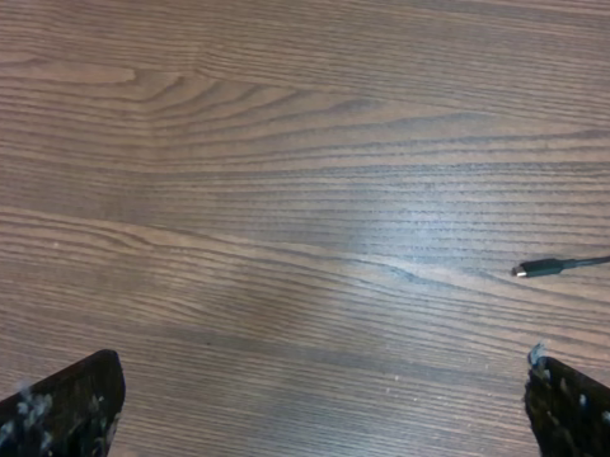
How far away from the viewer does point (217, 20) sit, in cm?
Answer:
roughly 33.8 cm
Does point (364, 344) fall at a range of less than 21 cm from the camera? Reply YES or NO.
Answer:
NO
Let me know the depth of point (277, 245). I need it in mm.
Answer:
roughly 311 mm
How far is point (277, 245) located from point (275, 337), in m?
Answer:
roughly 0.067 m
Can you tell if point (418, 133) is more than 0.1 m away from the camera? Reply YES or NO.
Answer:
YES
